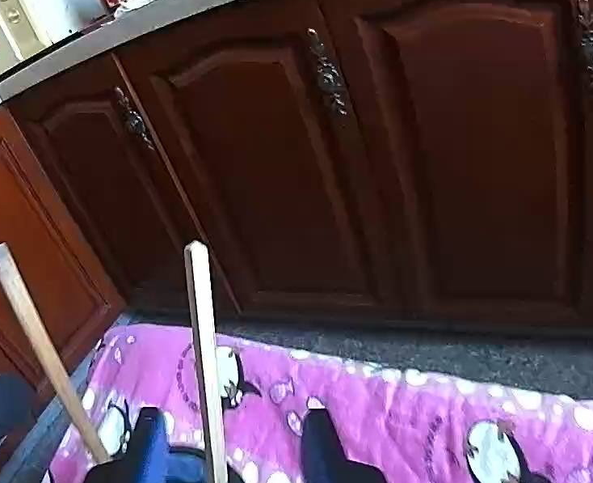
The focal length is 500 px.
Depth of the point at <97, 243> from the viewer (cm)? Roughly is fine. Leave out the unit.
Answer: 123
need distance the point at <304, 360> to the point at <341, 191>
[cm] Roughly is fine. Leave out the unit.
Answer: 58
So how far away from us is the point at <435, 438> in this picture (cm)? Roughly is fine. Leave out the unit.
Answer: 25
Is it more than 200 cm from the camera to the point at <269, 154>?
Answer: no
